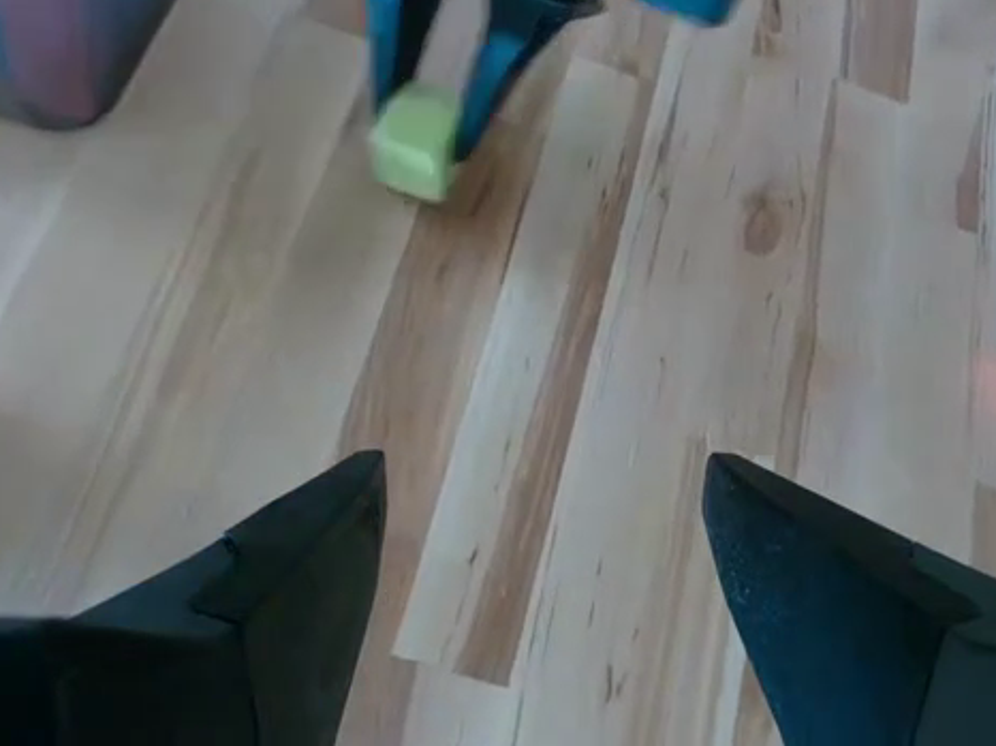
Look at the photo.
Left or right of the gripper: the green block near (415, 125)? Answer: left
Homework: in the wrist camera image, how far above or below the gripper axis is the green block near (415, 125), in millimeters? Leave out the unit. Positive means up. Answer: +52
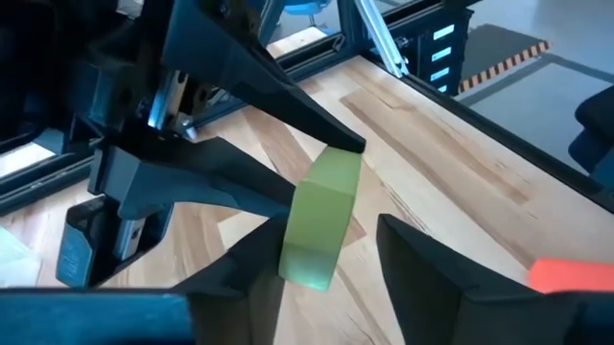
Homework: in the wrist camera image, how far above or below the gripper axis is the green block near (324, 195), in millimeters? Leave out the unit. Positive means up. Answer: +19
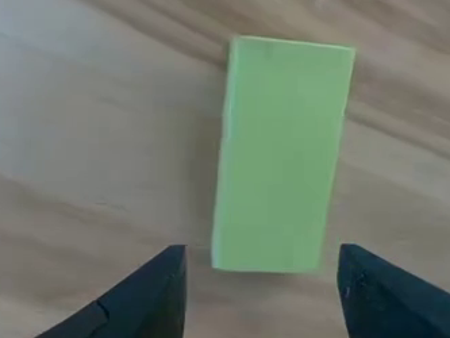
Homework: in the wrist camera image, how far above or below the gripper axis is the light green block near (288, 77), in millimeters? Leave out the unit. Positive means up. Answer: +43
